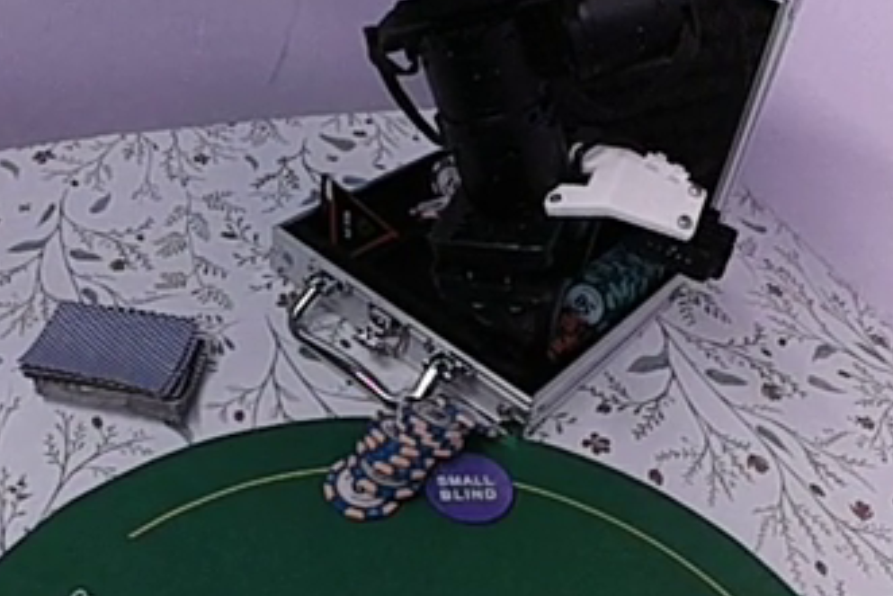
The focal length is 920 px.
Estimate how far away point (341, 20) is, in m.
0.759
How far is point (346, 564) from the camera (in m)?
0.432
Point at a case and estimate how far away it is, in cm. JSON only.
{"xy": [365, 311], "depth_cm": 54.4}
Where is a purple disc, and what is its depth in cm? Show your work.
Pixel: (468, 489)
Opposite edges: (437, 472), (509, 509)
Apparent size = sqrt((509 - 437)^2 + (509 - 472)^2) = 81 px
True size ≈ 4.2 cm
Distance from the camera = focal length * true size / apparent size = 920 * 4.2 / 81 = 47.7 cm
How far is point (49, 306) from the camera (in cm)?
52.2
